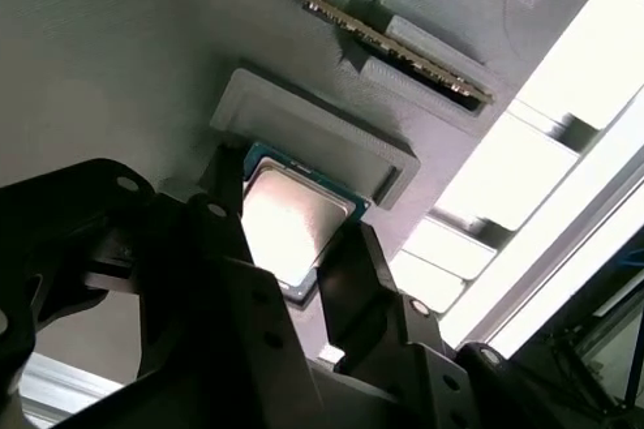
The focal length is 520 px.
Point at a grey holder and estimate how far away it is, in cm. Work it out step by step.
Position in the image: (365, 162)
Endpoints: (223, 94), (409, 181)
Span in pixels = √((409 - 223)² + (181 - 94)²) = 205 px
True span ≈ 5.9 cm
Distance from the camera = focal length × true span / span in pixels = 520 × 5.9 / 205 = 15.0 cm
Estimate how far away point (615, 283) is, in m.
1.061
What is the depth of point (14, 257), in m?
0.081
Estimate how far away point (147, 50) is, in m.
0.142
